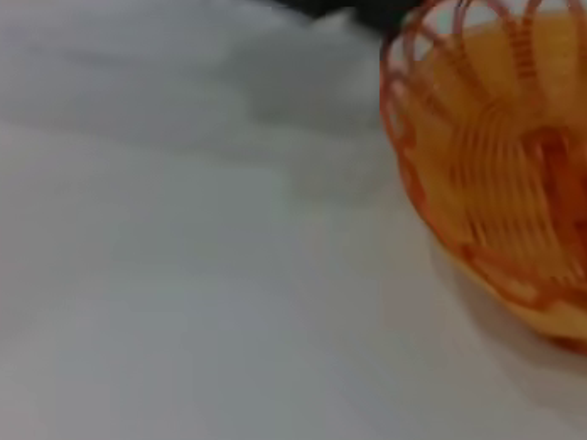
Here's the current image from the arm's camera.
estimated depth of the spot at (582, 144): 33.8 cm
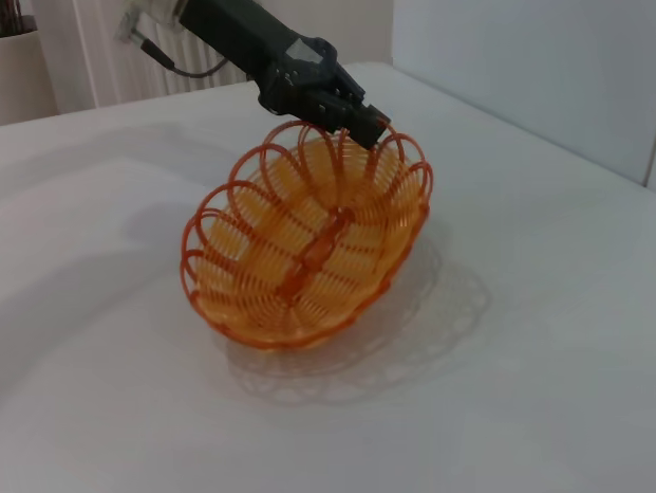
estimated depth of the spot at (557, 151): 54.4 cm
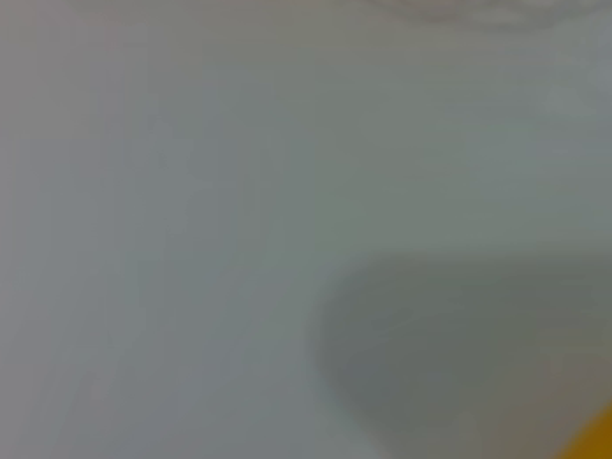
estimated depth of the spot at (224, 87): 22.4 cm
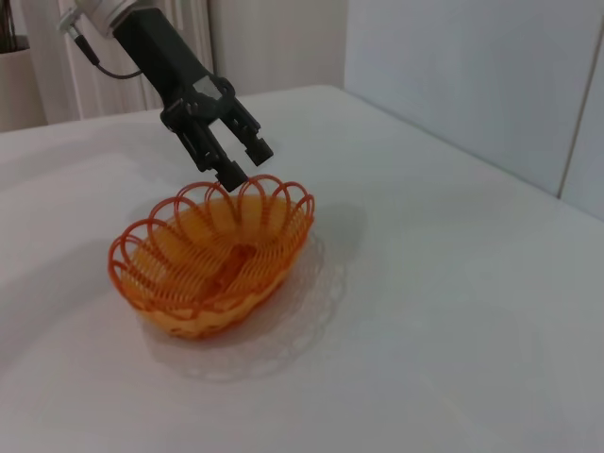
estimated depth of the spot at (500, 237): 44.9 cm
